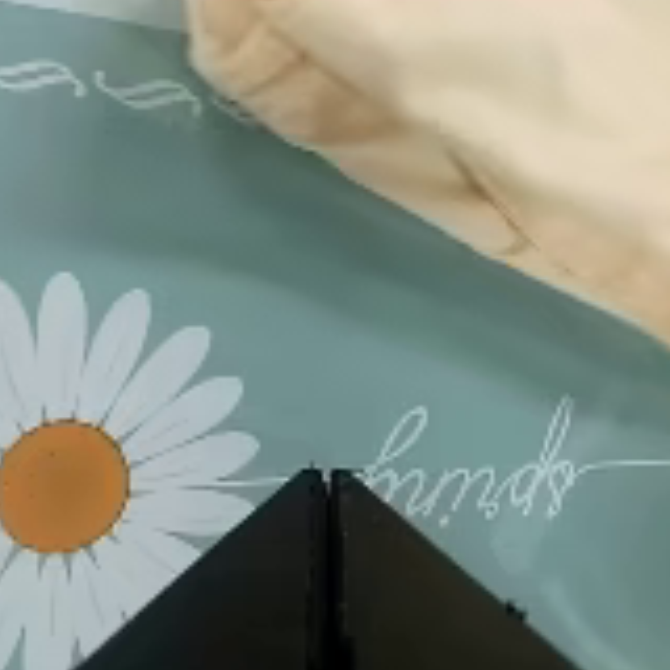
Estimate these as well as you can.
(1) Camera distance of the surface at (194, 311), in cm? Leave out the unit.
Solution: 30.0
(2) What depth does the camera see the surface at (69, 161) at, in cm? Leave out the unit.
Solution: 28.1
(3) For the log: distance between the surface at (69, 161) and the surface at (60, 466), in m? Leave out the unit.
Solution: 0.085
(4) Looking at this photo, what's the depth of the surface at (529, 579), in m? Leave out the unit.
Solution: 0.367
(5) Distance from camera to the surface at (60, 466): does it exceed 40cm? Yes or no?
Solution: No.
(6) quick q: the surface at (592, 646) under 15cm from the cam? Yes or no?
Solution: No.
